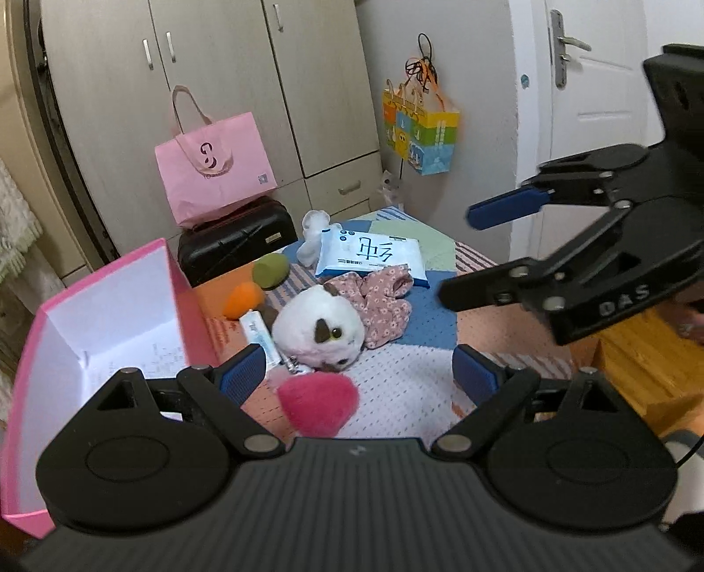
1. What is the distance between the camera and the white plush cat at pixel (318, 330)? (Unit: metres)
0.248 m
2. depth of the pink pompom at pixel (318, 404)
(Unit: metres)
0.226 m
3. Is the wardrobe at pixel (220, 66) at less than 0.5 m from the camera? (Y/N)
N
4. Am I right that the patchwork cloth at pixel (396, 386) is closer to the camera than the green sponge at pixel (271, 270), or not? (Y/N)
Y
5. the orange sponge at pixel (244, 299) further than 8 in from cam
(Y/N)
Y
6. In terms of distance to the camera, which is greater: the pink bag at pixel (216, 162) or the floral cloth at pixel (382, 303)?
The pink bag
